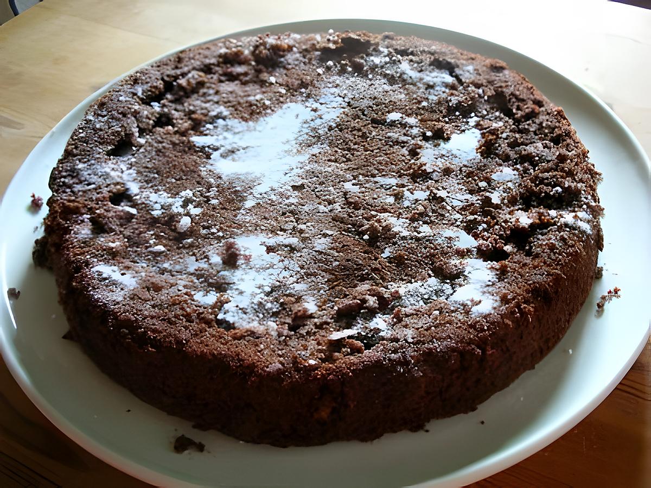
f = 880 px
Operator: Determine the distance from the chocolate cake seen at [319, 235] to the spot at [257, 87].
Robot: 11.6 cm
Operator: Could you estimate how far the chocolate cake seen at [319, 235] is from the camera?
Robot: 37.4 cm
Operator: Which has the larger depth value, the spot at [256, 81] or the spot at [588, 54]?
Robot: The spot at [588, 54]
